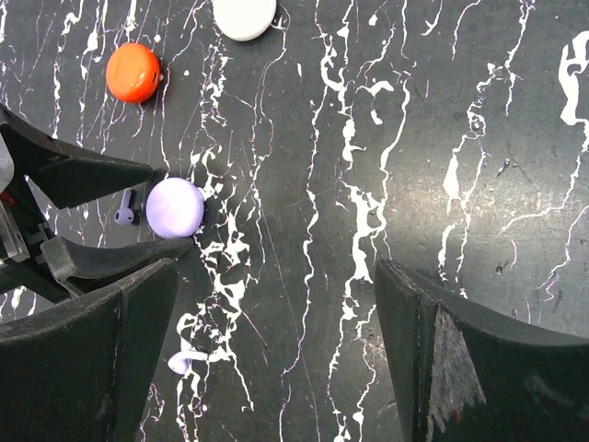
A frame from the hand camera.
Of the two, the point at <316, 344> and the point at <190, 121>, which one is farther back? Return JSON.
Answer: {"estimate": "point at <190, 121>"}
Please tell me the depth of the point at <534, 182> as seen from the camera. Report lengths in meters. Return JSON.
Answer: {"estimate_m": 0.208}
As seen in the photo, which lies farther from the camera: the point at <38, 16> or the point at <31, 160>? Return JSON.
Answer: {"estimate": "point at <38, 16>"}
Given 0.7 m, is the point at <201, 274> nearer the camera than that? Return JSON.
Answer: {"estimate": true}
Depth of the point at <75, 171> from the viewer? Report lengths in meters. Return JSON.
Answer: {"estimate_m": 0.255}
